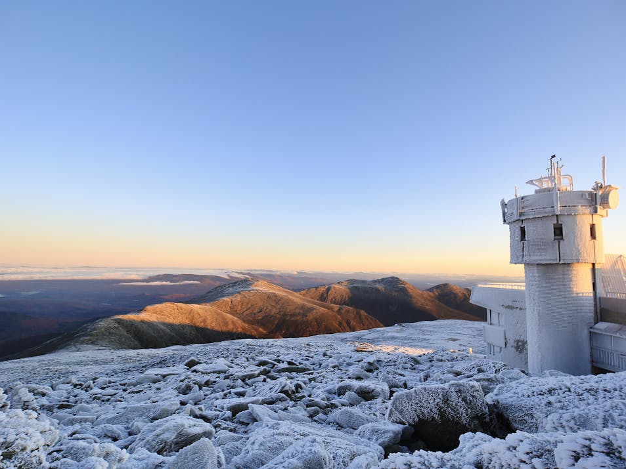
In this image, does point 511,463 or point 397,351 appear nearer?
point 511,463

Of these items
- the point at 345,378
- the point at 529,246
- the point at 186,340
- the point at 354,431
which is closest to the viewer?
the point at 354,431

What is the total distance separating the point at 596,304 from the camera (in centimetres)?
1416

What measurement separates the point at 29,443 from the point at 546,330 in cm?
1736

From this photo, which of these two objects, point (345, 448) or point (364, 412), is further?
point (364, 412)

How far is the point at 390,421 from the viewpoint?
539 cm

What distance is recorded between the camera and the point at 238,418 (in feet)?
19.5

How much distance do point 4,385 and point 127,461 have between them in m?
9.46

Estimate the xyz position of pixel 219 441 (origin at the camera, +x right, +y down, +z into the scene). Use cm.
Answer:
(-148, 325, 488)

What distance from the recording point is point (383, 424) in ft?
17.4

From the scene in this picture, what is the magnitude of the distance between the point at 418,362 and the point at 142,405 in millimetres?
9580

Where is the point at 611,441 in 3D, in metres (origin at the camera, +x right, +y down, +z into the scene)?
(2.64, 1.84, 2.88)

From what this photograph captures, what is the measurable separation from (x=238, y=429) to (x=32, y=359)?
53.1 feet

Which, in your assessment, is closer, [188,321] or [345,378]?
[345,378]

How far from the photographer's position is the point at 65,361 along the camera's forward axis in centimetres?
1428

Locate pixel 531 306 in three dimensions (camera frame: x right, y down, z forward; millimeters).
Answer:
(10024, 3373, 14836)

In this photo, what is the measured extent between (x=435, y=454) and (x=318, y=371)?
6922 mm

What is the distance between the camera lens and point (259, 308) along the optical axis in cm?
5184

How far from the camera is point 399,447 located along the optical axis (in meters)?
4.80

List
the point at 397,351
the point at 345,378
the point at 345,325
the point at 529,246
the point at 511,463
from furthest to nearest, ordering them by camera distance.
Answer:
1. the point at 345,325
2. the point at 397,351
3. the point at 529,246
4. the point at 345,378
5. the point at 511,463

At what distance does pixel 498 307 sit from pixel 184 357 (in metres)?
19.2

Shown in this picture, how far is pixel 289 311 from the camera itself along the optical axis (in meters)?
52.7

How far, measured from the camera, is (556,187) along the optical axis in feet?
46.9
